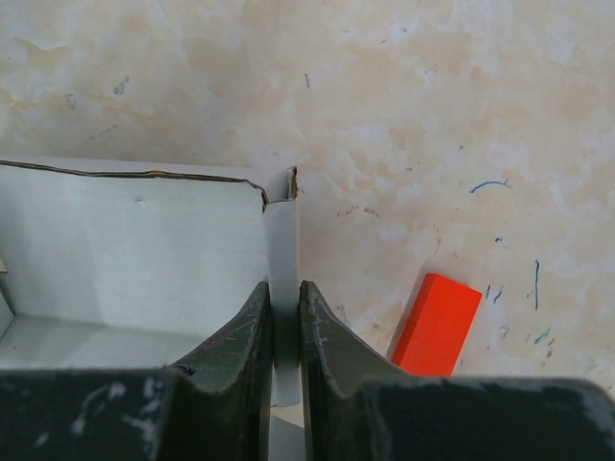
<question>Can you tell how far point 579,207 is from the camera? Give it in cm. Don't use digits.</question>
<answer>Twenty-one centimetres.</answer>
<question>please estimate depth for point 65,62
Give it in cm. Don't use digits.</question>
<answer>Twenty centimetres.</answer>
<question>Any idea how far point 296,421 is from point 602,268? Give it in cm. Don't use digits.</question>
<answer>Seventeen centimetres.</answer>
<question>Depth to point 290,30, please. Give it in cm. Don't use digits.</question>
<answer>Twenty-one centimetres.</answer>
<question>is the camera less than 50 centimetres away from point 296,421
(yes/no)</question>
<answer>Yes.</answer>
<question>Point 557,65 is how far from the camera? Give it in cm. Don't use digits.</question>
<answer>Twenty-one centimetres.</answer>
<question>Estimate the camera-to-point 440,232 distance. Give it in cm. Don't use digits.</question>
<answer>Twenty-one centimetres.</answer>
